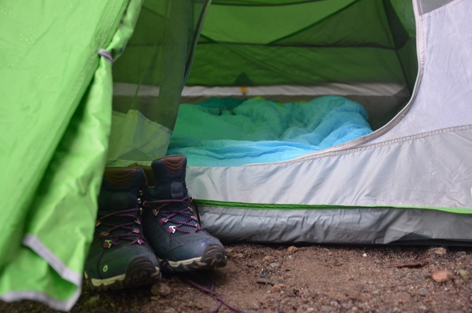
How wide is the pair of hiking boots from the gripper's point of view in cm? Spell it out.
Answer: twenty-three centimetres
For this image, determine the depth of the hiking boot at x=120, y=236. Give it in cm. Spell it out.
Answer: one hundred nineteen centimetres
the depth at the boot sole at x=129, y=278 in cm? Spell it out.
Answer: one hundred thirteen centimetres
